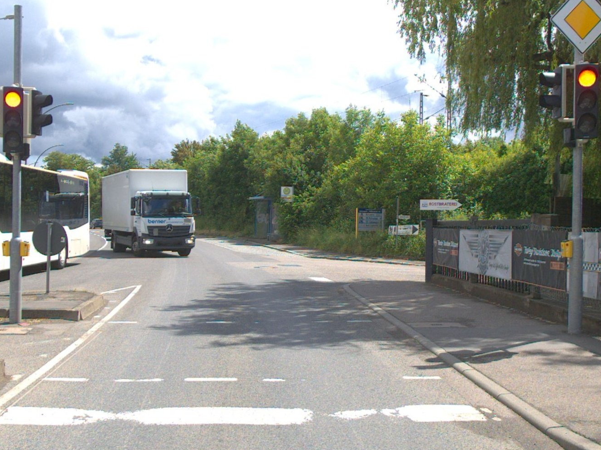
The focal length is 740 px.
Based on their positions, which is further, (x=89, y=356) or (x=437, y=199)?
(x=437, y=199)

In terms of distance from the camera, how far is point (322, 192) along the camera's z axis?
43308 millimetres

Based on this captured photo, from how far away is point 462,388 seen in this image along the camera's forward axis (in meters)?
6.69

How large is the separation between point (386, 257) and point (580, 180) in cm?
1254

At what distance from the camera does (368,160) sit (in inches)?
1483

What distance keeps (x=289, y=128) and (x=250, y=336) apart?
42.1m

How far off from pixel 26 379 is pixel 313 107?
1833 inches

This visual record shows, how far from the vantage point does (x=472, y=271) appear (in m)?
14.4

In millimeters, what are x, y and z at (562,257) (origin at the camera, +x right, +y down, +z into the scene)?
(3651, 428, 10360)

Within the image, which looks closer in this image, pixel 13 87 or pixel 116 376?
pixel 116 376

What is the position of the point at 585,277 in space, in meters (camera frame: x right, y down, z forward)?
(3.68, 0.65, 9.62)

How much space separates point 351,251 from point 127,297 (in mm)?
22163

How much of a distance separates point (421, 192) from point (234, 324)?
26.3 meters

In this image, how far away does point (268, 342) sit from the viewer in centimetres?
909

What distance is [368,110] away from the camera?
1625 inches

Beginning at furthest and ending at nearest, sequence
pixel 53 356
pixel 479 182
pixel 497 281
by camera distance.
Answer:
pixel 479 182, pixel 497 281, pixel 53 356

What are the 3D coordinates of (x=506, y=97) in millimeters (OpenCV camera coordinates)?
(5349, -3172, 19196)

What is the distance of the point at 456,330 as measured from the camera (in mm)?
9696

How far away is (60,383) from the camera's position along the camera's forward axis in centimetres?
669

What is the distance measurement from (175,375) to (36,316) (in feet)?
13.7

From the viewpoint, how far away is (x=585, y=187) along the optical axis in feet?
72.5

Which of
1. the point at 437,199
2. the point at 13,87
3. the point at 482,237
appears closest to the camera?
the point at 13,87

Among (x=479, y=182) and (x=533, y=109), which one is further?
(x=479, y=182)
